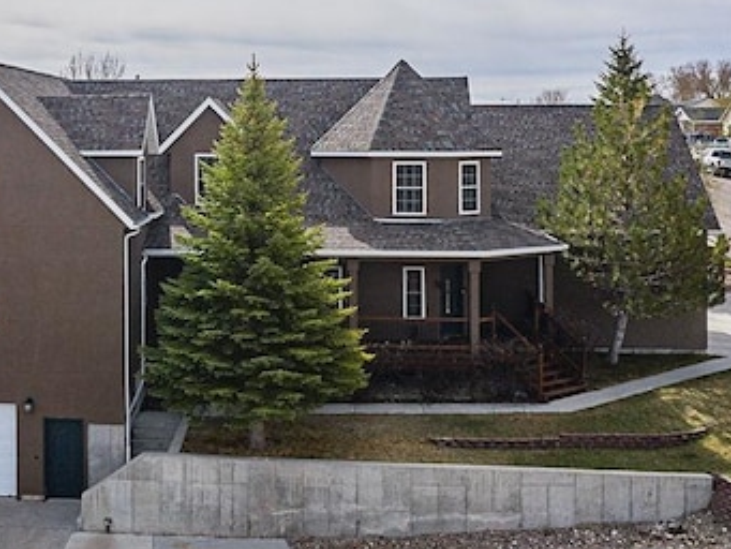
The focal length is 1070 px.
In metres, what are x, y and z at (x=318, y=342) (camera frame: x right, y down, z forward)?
(-0.94, 1.34, 21.18)

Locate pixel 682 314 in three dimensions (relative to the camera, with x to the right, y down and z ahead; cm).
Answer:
(806, 100, 2754)

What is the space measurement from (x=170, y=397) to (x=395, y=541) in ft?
17.0

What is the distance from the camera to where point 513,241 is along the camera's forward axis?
25.6 meters

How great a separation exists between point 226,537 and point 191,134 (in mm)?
11067

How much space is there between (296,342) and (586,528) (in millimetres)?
6414

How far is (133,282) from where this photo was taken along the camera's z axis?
22616mm

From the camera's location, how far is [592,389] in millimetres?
25579

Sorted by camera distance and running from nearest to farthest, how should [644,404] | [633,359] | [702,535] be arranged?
1. [702,535]
2. [644,404]
3. [633,359]

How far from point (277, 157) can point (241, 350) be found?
4.00 m

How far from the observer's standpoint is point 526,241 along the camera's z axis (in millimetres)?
25805

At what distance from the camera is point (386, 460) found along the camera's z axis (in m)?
20.6

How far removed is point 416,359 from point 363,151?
5447 millimetres

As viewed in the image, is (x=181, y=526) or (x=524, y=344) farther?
(x=524, y=344)

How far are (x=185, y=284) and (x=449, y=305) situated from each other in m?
8.34

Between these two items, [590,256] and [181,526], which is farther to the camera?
[590,256]

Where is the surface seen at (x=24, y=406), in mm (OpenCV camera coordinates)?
(-6965, 2693, 21568)

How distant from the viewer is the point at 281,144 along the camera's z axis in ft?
71.4

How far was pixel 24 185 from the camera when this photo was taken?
70.0 ft

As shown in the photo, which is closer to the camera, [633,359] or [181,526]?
[181,526]

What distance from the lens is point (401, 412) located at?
23778 mm

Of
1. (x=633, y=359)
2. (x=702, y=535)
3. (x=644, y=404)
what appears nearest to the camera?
(x=702, y=535)

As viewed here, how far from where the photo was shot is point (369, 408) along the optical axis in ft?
79.0
